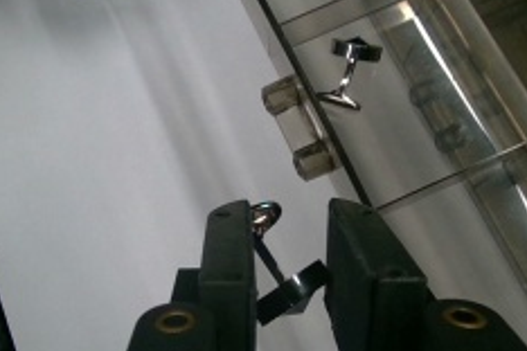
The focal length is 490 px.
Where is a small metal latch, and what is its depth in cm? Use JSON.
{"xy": [284, 97], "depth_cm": 16.1}
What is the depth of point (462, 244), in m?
0.233
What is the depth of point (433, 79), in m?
0.222
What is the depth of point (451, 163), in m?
0.240
